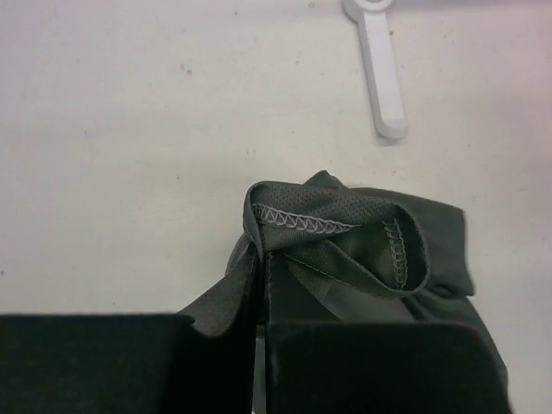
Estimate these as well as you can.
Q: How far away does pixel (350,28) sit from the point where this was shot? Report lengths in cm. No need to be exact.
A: 46 cm.
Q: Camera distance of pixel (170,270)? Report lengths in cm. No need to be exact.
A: It's roughly 41 cm from the lens.
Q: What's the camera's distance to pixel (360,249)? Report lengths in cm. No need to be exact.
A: Around 15 cm.
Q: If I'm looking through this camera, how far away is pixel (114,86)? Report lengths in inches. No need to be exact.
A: 17 in or so.
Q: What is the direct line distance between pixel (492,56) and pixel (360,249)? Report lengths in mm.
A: Just about 442 mm.
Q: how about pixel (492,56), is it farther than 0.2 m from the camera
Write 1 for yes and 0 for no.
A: 1
